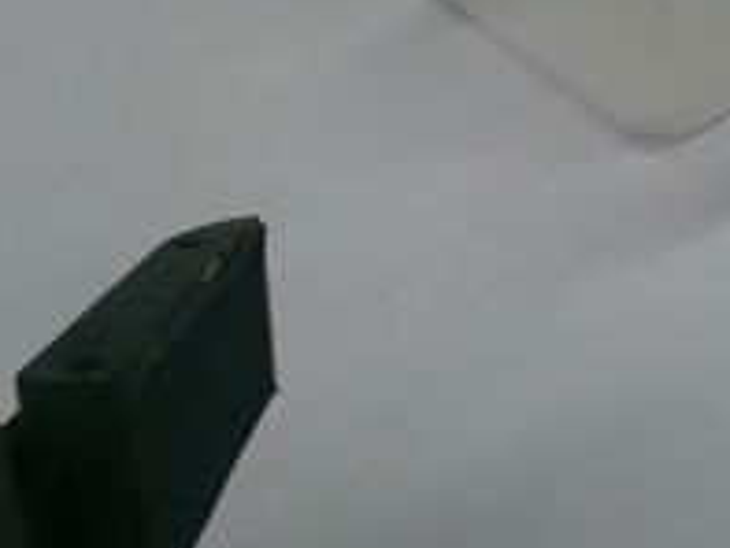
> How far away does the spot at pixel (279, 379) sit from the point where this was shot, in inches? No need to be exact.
8 in from the camera.
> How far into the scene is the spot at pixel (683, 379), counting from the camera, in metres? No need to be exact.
Close to 0.19 m.
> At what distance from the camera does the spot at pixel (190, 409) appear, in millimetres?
About 81 mm from the camera.
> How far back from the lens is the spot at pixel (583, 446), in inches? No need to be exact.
Estimated at 7 in.
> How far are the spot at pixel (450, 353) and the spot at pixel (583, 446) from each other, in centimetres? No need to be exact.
4 cm or so.
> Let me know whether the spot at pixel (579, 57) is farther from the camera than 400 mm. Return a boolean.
False
